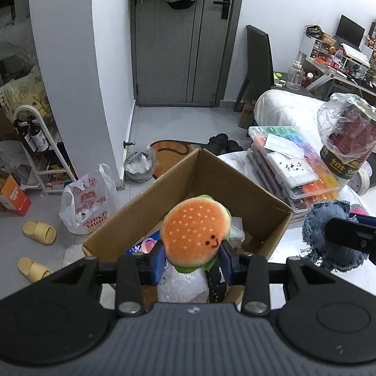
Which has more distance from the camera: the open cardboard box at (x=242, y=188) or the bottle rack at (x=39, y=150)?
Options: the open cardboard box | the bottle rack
the bottle rack

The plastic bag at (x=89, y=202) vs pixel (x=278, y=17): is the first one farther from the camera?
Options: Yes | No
No

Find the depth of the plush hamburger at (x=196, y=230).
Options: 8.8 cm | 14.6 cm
14.6 cm

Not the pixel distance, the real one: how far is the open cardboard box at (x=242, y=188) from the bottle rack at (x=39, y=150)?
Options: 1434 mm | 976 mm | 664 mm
976 mm

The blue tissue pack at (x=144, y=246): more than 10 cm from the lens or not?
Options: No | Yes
Yes

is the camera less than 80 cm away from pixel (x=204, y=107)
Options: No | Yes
No

